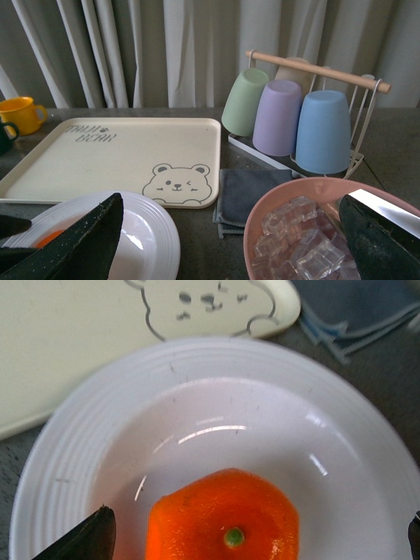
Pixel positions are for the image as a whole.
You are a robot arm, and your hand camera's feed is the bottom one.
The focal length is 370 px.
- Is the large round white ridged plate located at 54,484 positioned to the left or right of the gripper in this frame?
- left
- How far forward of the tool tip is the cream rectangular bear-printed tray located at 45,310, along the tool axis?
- 17.2 centimetres
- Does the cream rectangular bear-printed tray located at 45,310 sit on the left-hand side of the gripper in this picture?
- yes
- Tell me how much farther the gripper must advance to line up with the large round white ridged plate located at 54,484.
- 5.1 centimetres
